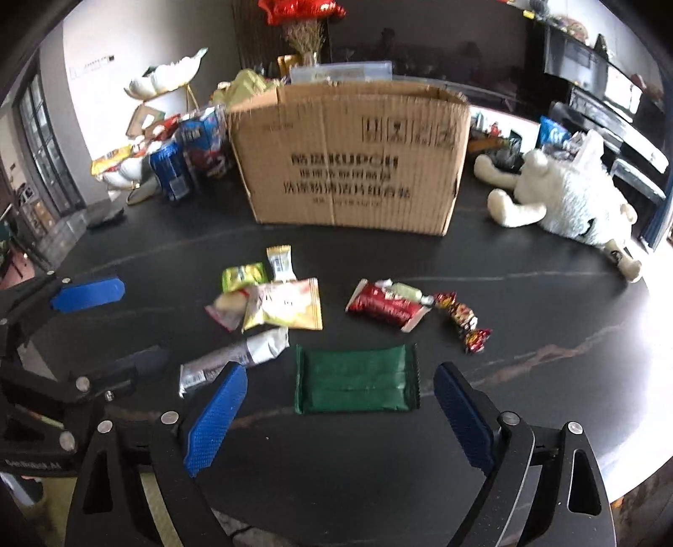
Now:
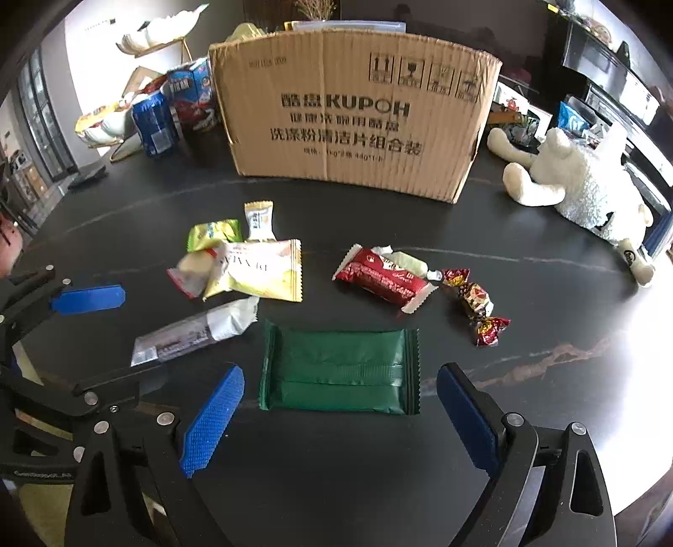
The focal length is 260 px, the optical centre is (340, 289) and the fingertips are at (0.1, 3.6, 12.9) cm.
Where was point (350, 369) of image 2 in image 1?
[364, 378]
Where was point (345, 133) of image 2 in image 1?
[347, 185]
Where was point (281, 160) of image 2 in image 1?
[294, 209]
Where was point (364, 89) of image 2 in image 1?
[359, 147]
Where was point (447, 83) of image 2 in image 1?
[427, 135]
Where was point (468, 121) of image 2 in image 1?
[448, 165]
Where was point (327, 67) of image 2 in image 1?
[327, 131]
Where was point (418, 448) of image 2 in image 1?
[421, 438]
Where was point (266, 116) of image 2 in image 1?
[279, 172]
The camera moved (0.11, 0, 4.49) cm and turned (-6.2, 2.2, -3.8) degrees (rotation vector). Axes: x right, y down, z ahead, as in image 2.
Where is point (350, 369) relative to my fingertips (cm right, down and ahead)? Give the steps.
In image 1: (364, 378)
Lens distortion: too large to triangulate
Depth by eye ≈ 13.9 cm
Right of the camera = (x - centre x) · depth / focal length = (350 - 340) · 13.9 / 260 = 0.5 cm
Down from the camera = (y - centre y) · depth / focal length = (369 - 289) · 13.9 / 260 = 4.3 cm
Offset = (right, down, depth) - fingertips = (0.5, 4.3, 13.9) - (0.1, 3.6, 12.9) = (0.4, 0.7, 1.0) cm
Between the fingers? maybe
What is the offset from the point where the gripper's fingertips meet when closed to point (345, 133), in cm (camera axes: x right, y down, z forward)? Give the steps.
In image 1: (347, 185)
Lens distortion: too large to triangulate
Depth by eye ≈ 18.8 cm
Right of the camera ≈ 0.5 cm
Down from the camera ≈ -13.0 cm
Offset = (right, down, depth) - fingertips = (0.5, -13.0, 18.8) - (0.1, 3.6, 12.9) = (0.4, -16.6, 5.9) cm
Between the fingers? no
